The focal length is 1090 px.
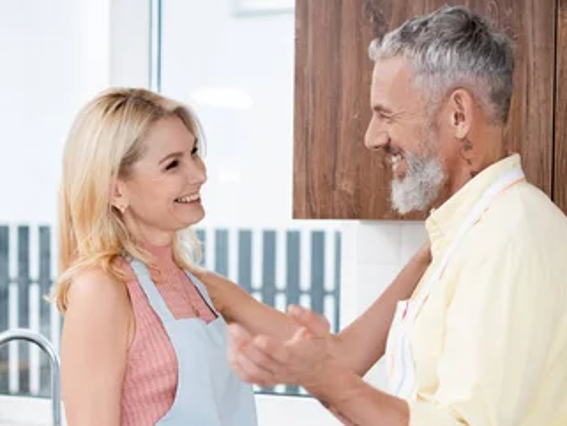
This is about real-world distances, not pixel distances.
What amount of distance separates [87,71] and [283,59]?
0.55 m

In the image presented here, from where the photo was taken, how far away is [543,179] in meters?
2.08

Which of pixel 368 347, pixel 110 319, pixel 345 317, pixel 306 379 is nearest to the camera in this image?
pixel 306 379

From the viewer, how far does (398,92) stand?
1.57 m

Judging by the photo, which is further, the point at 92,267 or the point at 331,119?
the point at 331,119

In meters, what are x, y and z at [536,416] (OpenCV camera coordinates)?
(0.32, 0.26, 1.41)

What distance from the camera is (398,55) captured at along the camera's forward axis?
1.57 metres

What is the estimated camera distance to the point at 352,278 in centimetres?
264

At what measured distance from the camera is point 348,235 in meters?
2.65

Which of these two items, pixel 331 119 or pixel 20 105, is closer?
pixel 331 119

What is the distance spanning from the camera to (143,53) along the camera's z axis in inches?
113

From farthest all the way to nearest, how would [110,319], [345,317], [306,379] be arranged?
1. [345,317]
2. [110,319]
3. [306,379]

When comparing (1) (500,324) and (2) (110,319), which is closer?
(1) (500,324)

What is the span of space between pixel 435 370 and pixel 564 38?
0.83 metres

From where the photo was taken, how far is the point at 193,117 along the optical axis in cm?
190

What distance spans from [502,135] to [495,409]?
0.43 m

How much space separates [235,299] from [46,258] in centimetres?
111

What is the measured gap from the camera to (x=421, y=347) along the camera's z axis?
153 cm

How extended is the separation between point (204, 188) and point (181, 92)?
261 millimetres

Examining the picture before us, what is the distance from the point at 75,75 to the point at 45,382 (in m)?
0.86

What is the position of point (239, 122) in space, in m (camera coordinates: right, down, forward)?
(-0.11, -0.23, 2.82)

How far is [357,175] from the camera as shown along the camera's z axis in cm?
217

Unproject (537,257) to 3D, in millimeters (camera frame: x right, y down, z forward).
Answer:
(318, 55, 1379)
